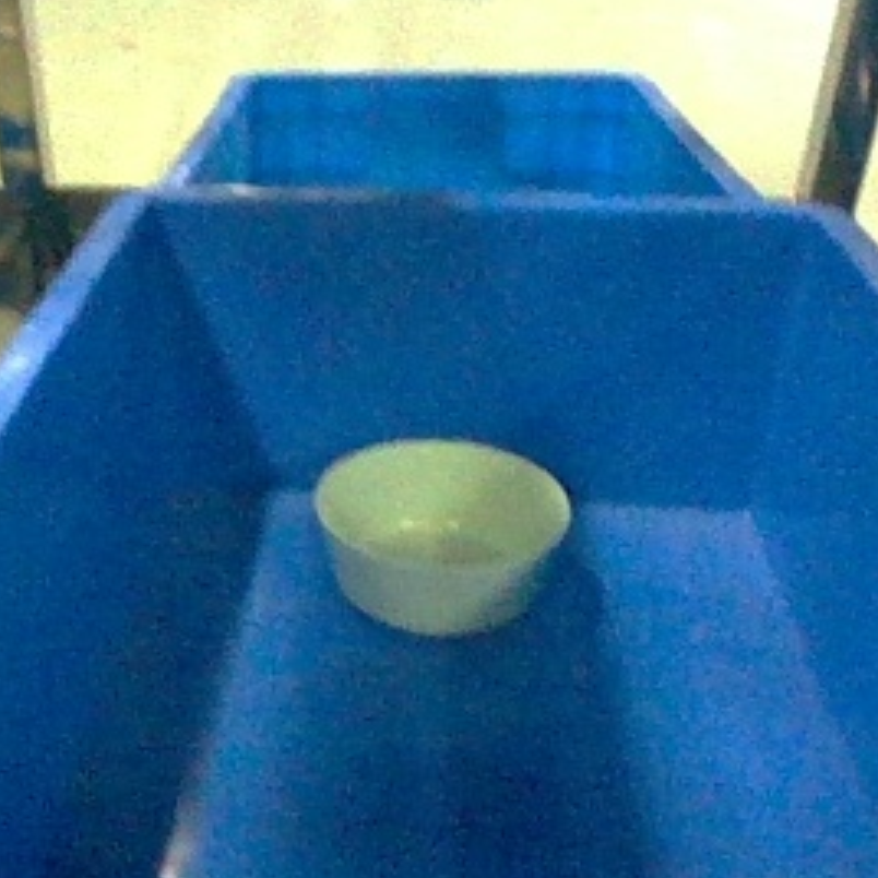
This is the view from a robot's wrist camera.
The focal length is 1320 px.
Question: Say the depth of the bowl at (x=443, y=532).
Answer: The bowl at (x=443, y=532) sits about 670 mm away.

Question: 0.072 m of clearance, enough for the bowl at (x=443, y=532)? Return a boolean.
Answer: false

